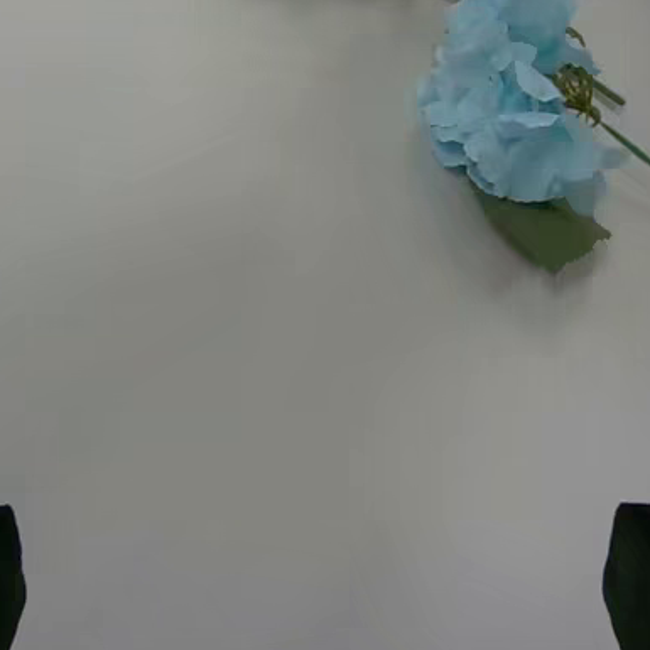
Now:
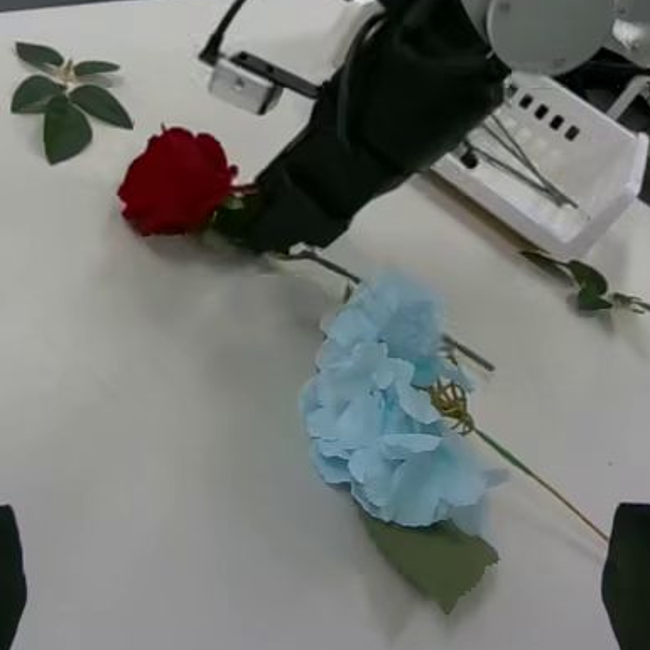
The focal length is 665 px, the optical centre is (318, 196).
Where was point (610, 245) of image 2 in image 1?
out of view
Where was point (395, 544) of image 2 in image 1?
[508, 217]
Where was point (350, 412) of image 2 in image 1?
[467, 99]
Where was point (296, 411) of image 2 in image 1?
[413, 102]
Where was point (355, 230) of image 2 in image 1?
out of view
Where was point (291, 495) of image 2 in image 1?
[407, 174]
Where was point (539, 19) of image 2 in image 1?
out of view
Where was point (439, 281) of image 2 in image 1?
out of view
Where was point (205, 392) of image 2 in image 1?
[323, 83]
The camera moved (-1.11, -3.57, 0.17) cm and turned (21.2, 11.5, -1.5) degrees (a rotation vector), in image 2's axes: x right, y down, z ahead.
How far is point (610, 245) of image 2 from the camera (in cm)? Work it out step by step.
Match in image 1: out of view, so can't triangulate
Depth ≈ 83.9 cm
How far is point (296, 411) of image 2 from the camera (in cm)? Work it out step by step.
Match in image 1: (413, 102)
Lens distortion: small
With the camera's turn undone = (413, 102) rotated by (-21.2, -11.5, 1.5) degrees = (277, 353)
Shift in y = 353 - 411 = -58 px
Pixels from centre = 353 - 196 = 157 px
Depth = (focal length × move down - pixels from centre × move ahead) / shift = (665 × (-3.57) - 157 × 0.17) / (-58) = (-2374.05 - 26.69) / (-58) = -2400.74 / (-58) = 41.4 cm
